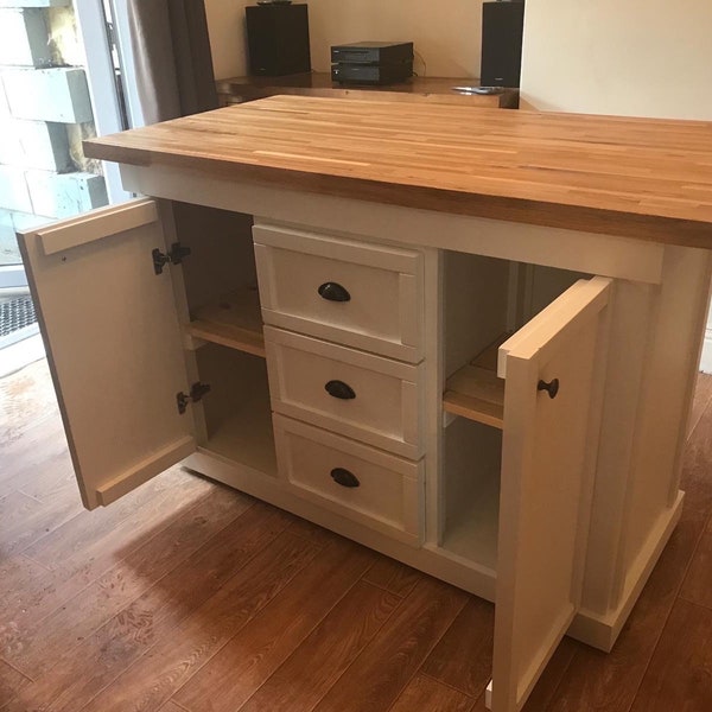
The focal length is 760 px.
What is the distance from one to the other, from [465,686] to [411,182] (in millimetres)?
864

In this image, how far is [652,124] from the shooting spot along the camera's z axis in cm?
147

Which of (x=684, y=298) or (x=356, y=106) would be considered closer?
(x=684, y=298)

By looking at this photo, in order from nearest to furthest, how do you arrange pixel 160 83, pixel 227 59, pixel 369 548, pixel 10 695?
pixel 10 695
pixel 369 548
pixel 160 83
pixel 227 59

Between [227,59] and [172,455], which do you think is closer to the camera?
[172,455]

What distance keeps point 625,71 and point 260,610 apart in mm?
1644

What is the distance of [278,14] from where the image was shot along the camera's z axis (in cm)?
282

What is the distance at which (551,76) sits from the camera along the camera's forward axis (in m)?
2.16

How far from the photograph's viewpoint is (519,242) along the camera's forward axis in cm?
112

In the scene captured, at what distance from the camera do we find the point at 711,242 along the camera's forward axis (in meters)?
0.95

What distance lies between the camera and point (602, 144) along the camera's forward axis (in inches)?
52.5

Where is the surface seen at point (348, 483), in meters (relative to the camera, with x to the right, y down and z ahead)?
(-0.02, 0.26, 1.57)

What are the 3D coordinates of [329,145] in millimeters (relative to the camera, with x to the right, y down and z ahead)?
(-50, -392, 1422)

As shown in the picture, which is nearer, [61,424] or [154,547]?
[154,547]

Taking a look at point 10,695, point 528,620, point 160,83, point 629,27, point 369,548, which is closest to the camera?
point 528,620

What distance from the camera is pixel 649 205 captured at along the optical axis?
1.01 meters

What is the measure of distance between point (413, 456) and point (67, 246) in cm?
76

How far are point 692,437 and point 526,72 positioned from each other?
3.66 ft

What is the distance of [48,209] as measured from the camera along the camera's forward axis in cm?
323

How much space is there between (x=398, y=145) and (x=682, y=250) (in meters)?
0.53

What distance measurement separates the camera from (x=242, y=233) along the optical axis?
1.94m

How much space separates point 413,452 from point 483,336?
0.28 m

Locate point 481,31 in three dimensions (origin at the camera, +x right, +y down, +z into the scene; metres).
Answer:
(0.43, -1.12, 2.65)
